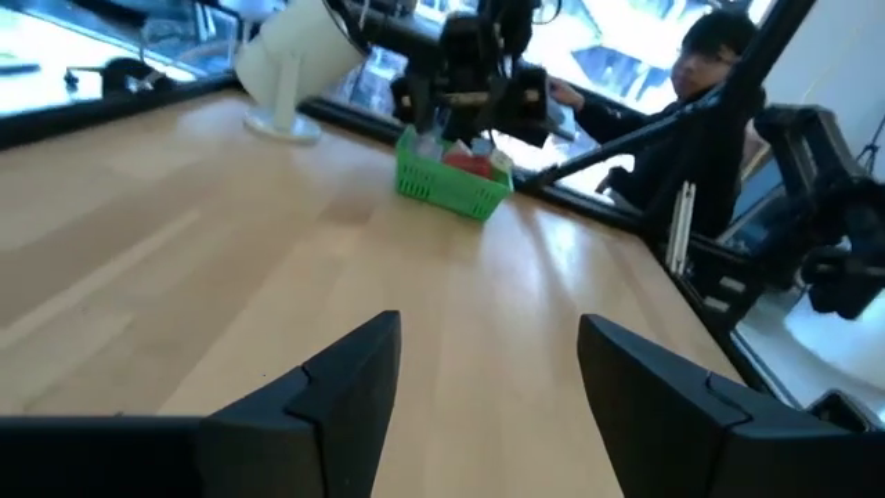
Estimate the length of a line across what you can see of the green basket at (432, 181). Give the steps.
Actual size ≈ 13.8 cm
Edges: (397, 156), (496, 204)
Apparent size = √((496 − 397)² + (204 − 156)²) = 110 px
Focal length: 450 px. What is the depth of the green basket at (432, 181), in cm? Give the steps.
Distance from the camera = focal length × actual size / apparent size = 450 × 13.8 / 110 = 56.5 cm
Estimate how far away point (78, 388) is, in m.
0.221
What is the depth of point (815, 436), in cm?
4.6
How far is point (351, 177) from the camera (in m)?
0.565
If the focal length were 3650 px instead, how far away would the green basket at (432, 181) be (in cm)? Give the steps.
Distance from the camera = focal length × actual size / apparent size = 3650 × 13.8 / 110 = 457.9 cm
